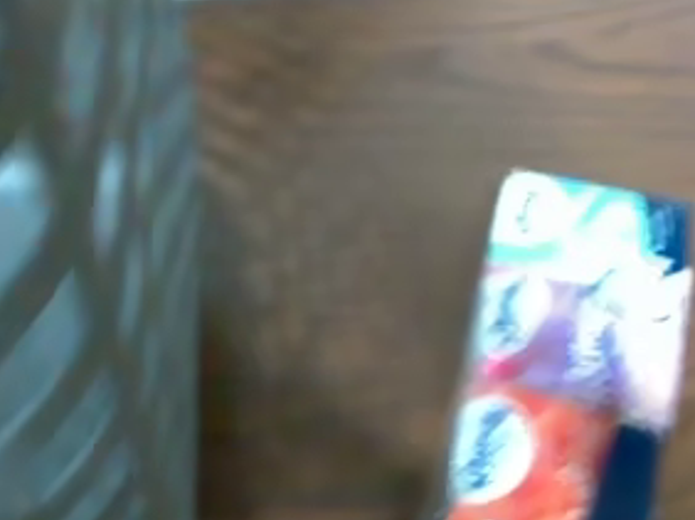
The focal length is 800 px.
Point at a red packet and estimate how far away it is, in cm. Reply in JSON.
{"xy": [533, 437], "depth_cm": 24.0}
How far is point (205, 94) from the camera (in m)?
0.429
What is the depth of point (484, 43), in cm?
46.3
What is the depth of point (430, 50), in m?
0.458
